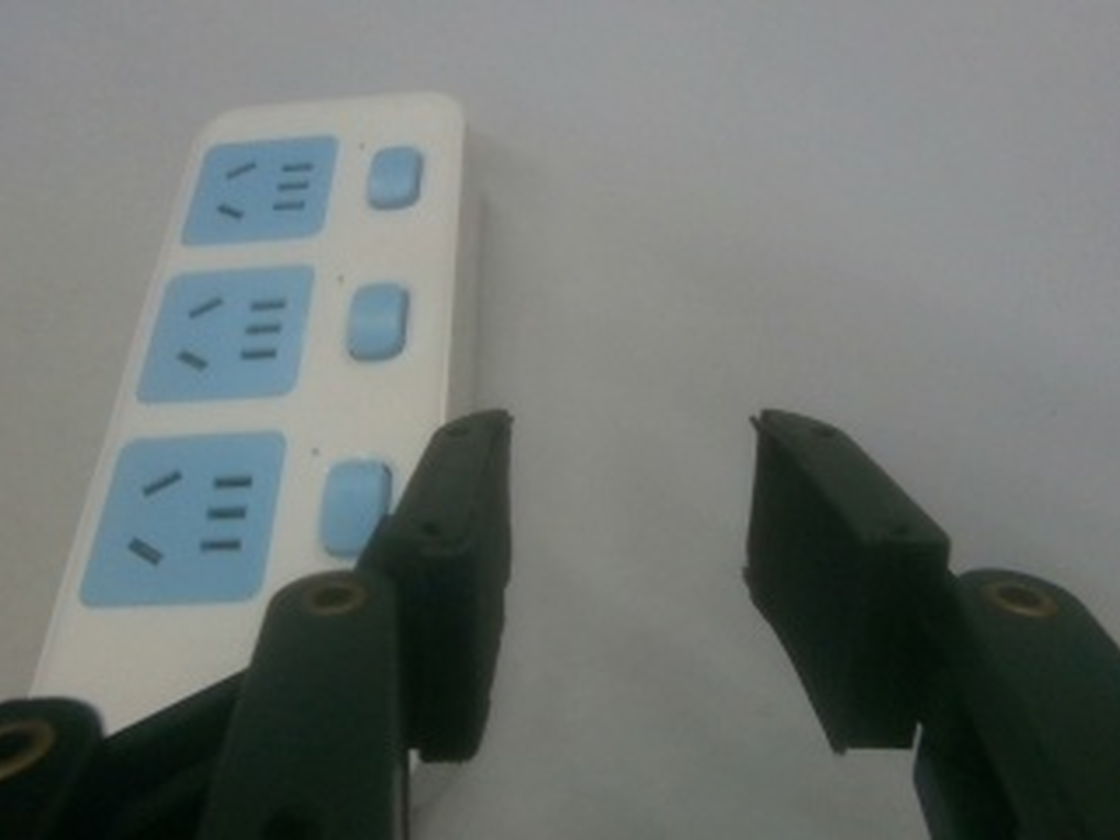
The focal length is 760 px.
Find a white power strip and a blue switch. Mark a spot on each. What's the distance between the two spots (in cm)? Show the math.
White power strip: at (302, 358), depth ≈ 15.3 cm
Blue switch: at (379, 306), depth ≈ 15.4 cm
Difference in the image plane ≈ 1.9 cm
Depth difference = 15.4 − 15.3 = 0.1 cm
Straight-line distance = √(difference in the image plane² + depth difference²) = √(1.9² + 0.1²) = 1.9 cm
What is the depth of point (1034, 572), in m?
0.161
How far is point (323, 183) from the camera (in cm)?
17.8
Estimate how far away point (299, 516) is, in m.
0.135
